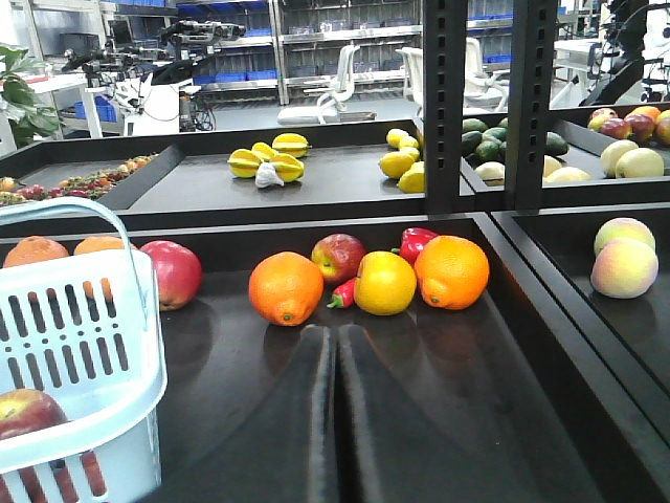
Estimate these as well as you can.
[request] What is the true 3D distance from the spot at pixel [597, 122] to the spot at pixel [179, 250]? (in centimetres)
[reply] 115.4 centimeters.
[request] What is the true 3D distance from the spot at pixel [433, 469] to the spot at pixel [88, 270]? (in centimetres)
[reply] 53.0 centimeters.
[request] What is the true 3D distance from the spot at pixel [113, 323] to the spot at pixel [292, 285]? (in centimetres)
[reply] 20.3 centimeters.
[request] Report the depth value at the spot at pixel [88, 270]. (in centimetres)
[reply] 52.7 centimeters.
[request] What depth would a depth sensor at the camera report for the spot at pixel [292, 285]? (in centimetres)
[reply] 63.6 centimeters.
